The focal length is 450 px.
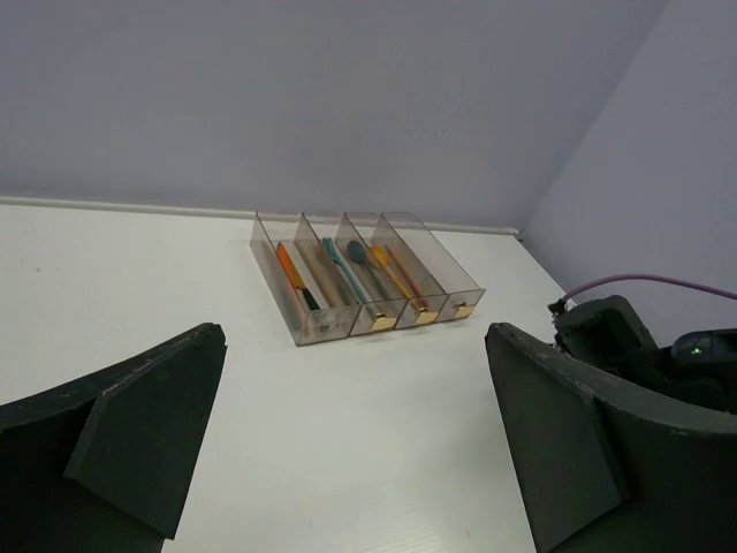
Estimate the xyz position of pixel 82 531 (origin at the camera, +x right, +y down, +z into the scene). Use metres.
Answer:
(-0.053, 0.046, 0.082)

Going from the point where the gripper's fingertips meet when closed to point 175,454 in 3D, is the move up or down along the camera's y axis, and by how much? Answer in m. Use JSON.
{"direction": "down", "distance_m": 0.028}

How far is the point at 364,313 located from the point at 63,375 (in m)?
0.34

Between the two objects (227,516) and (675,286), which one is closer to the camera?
(227,516)

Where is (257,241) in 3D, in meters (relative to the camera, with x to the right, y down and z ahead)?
(-0.179, -0.065, 0.704)

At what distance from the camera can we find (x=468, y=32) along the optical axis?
0.72 metres

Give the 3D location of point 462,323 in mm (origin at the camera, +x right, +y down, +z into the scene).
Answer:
(150, 66, 748)

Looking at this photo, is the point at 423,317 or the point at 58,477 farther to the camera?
the point at 423,317

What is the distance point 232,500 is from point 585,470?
41.3 centimetres

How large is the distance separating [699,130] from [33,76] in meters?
1.03

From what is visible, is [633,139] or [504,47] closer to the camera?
[504,47]

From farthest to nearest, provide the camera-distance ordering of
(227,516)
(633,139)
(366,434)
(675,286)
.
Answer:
(633,139) → (675,286) → (366,434) → (227,516)

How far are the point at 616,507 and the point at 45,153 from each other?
0.77 meters

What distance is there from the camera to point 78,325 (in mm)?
505

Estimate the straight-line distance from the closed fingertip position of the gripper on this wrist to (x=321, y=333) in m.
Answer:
0.45

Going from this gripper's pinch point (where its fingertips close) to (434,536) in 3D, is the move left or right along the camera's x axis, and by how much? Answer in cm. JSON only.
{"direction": "right", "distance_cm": 7.0}

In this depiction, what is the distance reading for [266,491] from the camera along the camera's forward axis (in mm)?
435

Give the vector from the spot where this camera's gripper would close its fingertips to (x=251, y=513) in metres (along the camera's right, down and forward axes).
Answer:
(-0.106, 0.198, 0.267)

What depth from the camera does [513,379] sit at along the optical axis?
4.97 inches

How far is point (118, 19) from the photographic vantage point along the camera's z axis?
0.55 meters

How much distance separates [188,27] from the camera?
57.9 cm

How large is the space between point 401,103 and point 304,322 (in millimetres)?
432

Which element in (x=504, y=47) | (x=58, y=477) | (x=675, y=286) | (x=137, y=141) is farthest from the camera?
(x=675, y=286)

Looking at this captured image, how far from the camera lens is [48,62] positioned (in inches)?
21.82

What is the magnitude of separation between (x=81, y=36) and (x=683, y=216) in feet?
3.21

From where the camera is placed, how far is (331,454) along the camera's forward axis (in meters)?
0.49

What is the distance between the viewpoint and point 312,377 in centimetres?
55.9
